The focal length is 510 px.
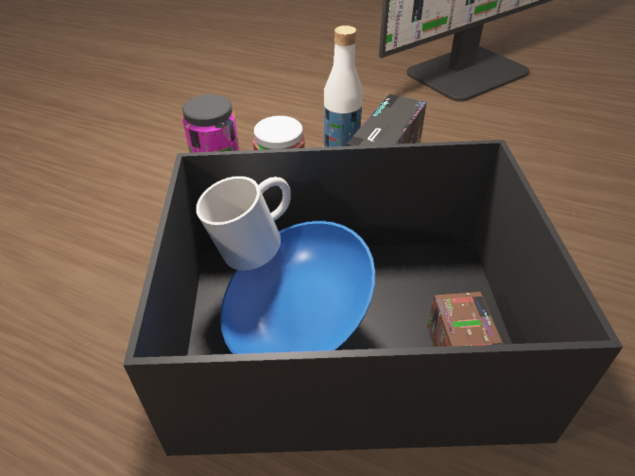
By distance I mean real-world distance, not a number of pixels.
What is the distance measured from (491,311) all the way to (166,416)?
411 mm

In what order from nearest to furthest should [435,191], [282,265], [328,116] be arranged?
[282,265] → [435,191] → [328,116]

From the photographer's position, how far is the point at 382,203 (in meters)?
0.690

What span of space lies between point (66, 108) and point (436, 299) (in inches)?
34.20

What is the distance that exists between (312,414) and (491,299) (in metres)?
0.312

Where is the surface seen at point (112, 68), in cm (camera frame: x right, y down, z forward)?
(-47.7, -39.6, 117.9)

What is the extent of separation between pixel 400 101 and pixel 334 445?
55.9cm

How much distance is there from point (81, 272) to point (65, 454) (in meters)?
0.267

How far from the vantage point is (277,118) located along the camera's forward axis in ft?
2.667

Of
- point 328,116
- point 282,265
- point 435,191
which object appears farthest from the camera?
point 328,116

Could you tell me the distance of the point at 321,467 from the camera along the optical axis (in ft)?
1.700

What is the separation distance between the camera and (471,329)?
0.565 m

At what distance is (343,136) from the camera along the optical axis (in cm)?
82.4

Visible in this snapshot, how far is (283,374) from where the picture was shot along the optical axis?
0.428 metres

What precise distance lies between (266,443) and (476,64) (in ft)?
3.096

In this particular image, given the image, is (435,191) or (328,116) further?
(328,116)

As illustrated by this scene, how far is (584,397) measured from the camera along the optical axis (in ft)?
1.560

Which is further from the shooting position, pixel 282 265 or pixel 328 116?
pixel 328 116

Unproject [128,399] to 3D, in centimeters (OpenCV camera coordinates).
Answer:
(-21.3, 18.2, 57.1)

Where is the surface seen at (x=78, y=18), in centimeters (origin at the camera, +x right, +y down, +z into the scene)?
(-66.8, -61.6, 141.1)

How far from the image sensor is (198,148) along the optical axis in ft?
2.515

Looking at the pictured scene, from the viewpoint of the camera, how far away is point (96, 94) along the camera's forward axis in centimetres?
108.8
